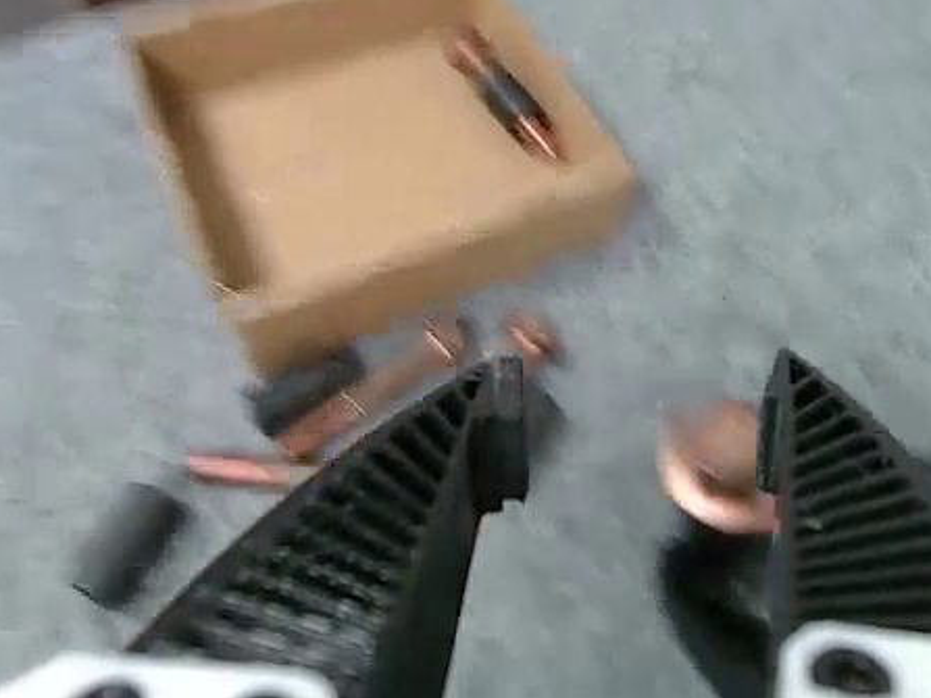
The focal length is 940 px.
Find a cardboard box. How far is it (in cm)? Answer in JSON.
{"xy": [355, 192], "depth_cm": 44.9}
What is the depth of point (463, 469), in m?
0.115
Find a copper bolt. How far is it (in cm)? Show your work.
Location: (438, 349)
Edge pixels: (287, 458), (464, 329)
Size in the image = sqrt((464 - 287)**2 + (458 - 329)**2) = 219 px
True size ~ 8.5 cm
Depth = focal length * true size / size in the image = 940 * 8.5 / 219 = 36.5 cm
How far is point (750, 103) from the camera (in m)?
0.475
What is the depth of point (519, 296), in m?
0.404
